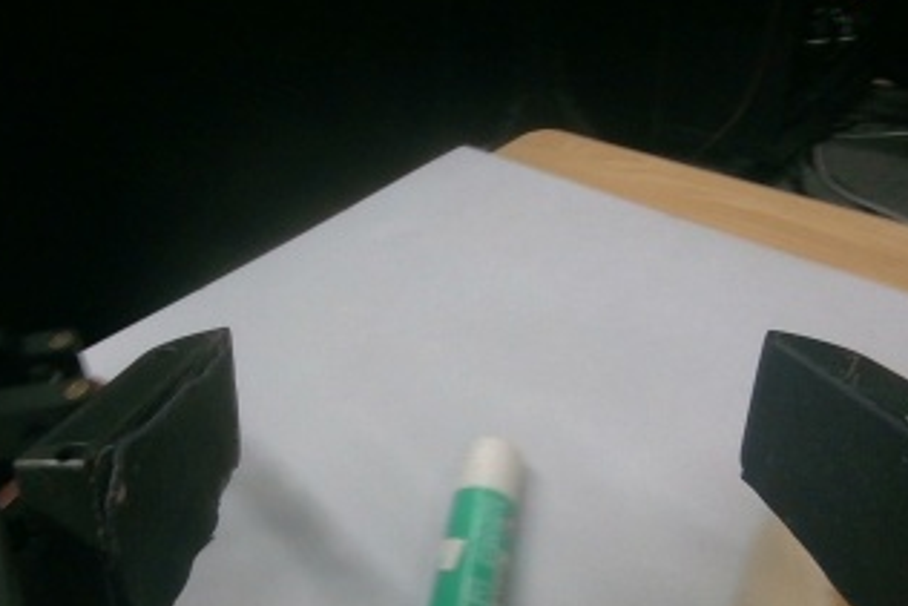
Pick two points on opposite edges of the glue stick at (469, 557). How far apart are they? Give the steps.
Actual span ≈ 2.7 cm
Opposite edges: (442, 553), (513, 564)
Span in pixels = √((513 − 442)² + (564 − 553)²) = 72 px
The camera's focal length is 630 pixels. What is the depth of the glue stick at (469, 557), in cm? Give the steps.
Distance = focal length × actual span / span in pixels = 630 × 2.7 / 72 = 23.6 cm
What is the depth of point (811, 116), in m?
1.546
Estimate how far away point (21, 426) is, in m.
0.173
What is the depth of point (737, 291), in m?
0.341
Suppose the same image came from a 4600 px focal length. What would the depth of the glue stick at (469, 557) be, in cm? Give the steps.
Distance = focal length × actual span / span in pixels = 4600 × 2.7 / 72 = 172.5 cm
